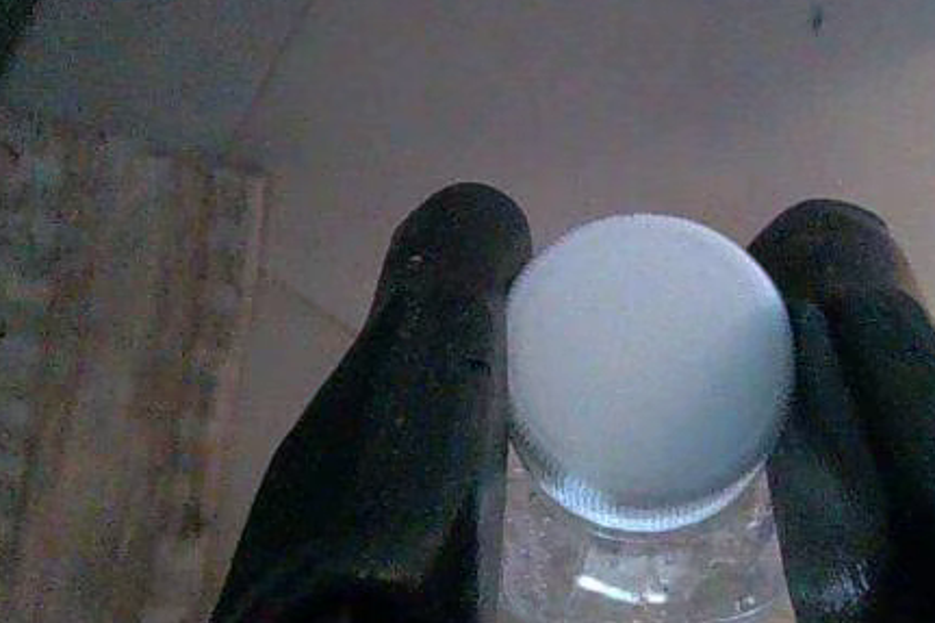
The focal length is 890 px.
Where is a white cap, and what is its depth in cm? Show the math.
Pixel: (647, 331)
Endpoints: (650, 215), (650, 530)
Size in the image = 530 - 215 = 315 px
Physical size ~ 2.9 cm
Distance = focal length * physical size / size in the image = 890 * 2.9 / 315 = 8.2 cm
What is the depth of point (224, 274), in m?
0.681
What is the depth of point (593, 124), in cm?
67.2
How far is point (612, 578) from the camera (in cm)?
10.3
